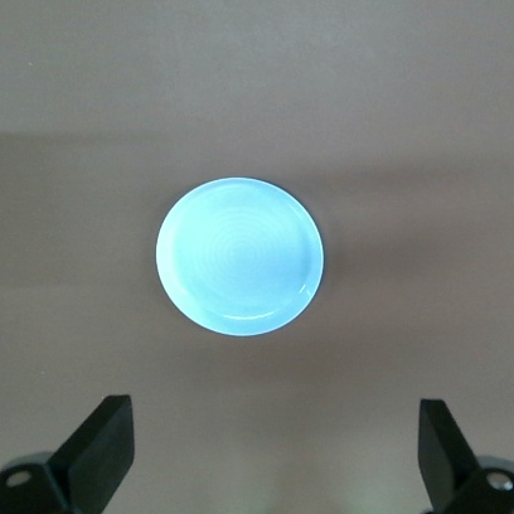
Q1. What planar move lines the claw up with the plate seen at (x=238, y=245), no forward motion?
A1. Lining up the fingers on the plate seen at (x=238, y=245) means moving them 7.0 cm to the left and 0.2 cm up.

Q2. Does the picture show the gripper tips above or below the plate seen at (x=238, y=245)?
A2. In the picture, the gripper tips are below the plate seen at (x=238, y=245).

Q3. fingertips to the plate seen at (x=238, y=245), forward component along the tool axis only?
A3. The approach depth from the fingertips to the plate seen at (x=238, y=245) is about 39.4 cm.

